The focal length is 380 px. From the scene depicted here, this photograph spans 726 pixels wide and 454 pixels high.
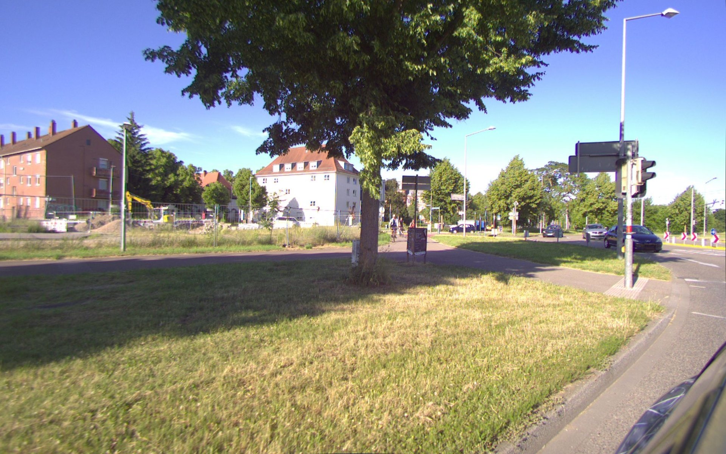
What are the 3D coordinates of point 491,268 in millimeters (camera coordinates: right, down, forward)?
(4281, 1399, 12068)

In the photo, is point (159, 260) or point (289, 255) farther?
point (289, 255)

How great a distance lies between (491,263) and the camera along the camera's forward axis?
13.5 m

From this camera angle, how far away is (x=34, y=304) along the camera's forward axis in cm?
612

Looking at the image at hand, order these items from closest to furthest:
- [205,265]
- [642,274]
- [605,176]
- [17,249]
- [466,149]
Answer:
[205,265], [642,274], [17,249], [466,149], [605,176]

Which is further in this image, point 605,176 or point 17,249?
point 605,176

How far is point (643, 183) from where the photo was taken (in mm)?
9395

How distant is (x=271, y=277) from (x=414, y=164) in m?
6.16

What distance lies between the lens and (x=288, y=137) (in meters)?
8.46

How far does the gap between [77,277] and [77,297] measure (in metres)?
1.95

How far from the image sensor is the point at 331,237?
68.7ft

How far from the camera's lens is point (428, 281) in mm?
8568

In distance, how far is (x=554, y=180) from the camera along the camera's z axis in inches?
3077

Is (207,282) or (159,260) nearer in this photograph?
(207,282)

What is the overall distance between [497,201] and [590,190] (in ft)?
73.1

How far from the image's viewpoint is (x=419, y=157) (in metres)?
11.7

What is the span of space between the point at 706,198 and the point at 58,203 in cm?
10952

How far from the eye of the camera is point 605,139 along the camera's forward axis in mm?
15553

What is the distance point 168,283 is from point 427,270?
6.59 m

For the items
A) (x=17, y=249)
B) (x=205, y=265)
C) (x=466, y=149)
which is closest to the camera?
(x=205, y=265)

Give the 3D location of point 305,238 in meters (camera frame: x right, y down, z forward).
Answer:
(-3.07, 0.86, 21.87)

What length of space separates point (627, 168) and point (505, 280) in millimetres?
4210

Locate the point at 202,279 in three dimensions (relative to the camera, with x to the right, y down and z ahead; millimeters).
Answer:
(-3416, 1199, 8234)
